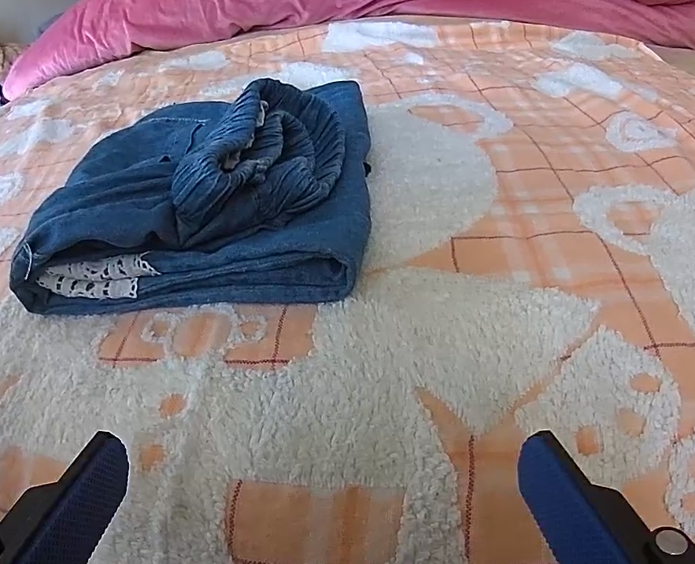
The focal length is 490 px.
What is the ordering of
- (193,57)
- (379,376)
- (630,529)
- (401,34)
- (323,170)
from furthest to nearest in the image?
(193,57), (401,34), (323,170), (379,376), (630,529)

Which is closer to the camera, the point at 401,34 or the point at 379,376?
the point at 379,376

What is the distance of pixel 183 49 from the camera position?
79.1cm

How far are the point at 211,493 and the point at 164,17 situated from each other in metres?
0.925

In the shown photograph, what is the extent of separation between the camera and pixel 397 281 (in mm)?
220

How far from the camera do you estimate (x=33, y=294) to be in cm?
22.2

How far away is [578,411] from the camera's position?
153 millimetres

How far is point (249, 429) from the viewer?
166 millimetres

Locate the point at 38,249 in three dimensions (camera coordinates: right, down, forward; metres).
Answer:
(-0.145, -0.017, 0.195)

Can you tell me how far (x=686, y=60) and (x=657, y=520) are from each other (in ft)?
2.419

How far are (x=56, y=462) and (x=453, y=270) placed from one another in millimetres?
196

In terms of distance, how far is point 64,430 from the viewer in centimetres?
17.4

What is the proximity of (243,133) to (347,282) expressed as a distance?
99 millimetres

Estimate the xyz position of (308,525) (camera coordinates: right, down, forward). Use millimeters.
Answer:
(-12, 78, 141)

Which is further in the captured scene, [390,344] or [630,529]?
[390,344]

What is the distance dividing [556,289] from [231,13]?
33.09 inches

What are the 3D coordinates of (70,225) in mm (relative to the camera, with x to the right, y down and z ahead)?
(-125, -27, 193)

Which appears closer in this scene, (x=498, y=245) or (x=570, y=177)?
(x=498, y=245)

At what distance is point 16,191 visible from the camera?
1.254 feet

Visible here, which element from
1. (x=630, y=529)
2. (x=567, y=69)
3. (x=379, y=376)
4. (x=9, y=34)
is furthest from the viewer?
(x=9, y=34)

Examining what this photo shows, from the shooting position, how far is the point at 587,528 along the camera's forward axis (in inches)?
2.82

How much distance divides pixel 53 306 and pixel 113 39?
834 mm

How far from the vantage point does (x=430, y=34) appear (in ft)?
1.841
